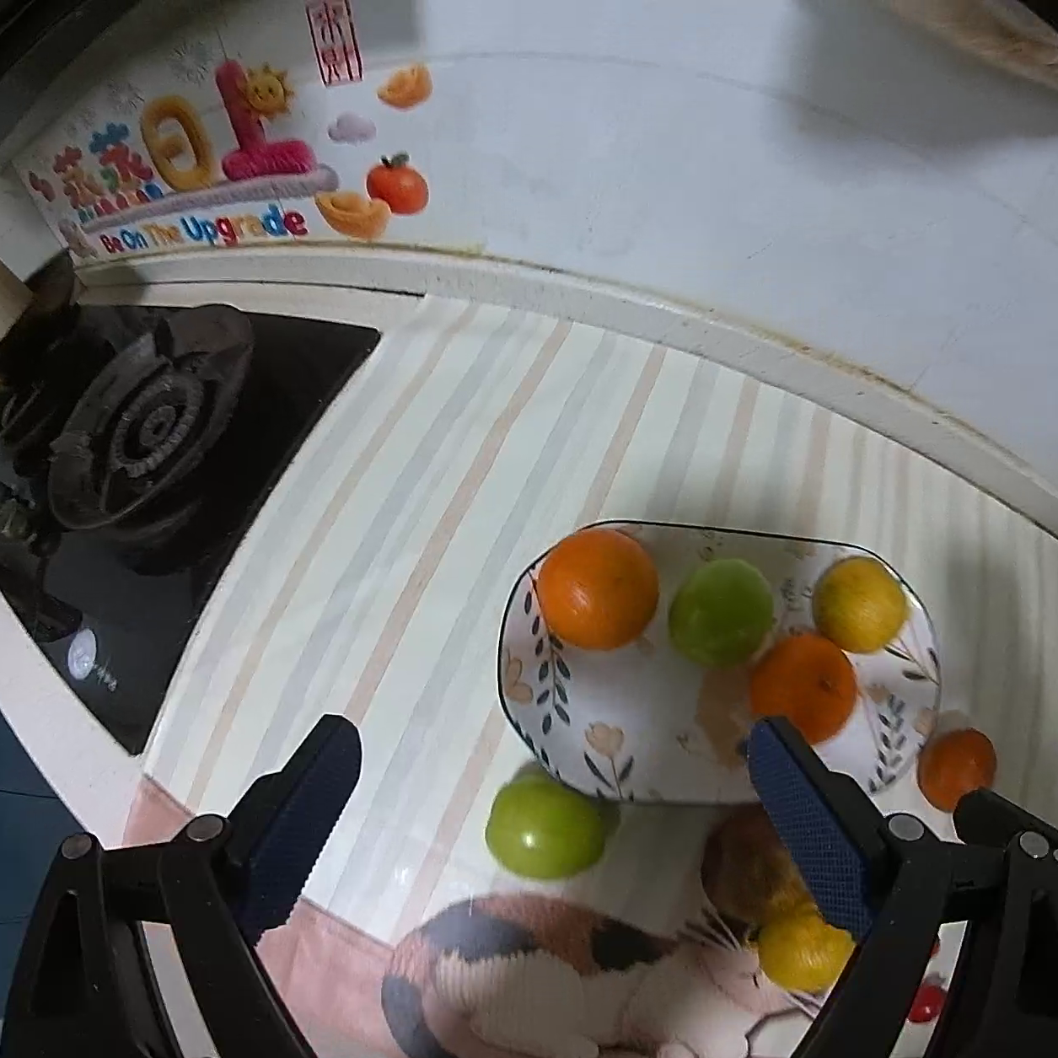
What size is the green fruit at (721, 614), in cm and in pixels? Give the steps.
Physical size ~ 5.8 cm
Edge pixels: (691, 659), (753, 567)
Size in pixels = sqrt((753 - 691)**2 + (659 - 567)**2) = 111 px
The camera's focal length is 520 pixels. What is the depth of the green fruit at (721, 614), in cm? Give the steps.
Distance = focal length * physical size / size in pixels = 520 * 5.8 / 111 = 27.2 cm
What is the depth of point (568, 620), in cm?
25.7
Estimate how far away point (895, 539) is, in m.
0.328
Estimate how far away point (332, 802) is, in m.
0.093
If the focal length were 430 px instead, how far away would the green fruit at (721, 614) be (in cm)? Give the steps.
Distance = focal length * physical size / size in pixels = 430 * 5.8 / 111 = 22.5 cm
